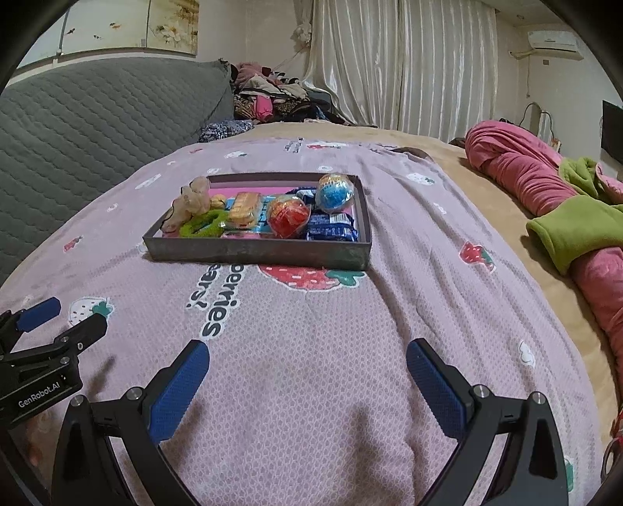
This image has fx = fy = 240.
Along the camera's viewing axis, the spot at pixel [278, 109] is 154.9 centimetres out.
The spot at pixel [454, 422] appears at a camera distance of 6.0 centimetres.
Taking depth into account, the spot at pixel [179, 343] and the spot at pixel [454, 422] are 20.4 centimetres apart.
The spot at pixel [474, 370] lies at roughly 14.8 centimetres from the camera.
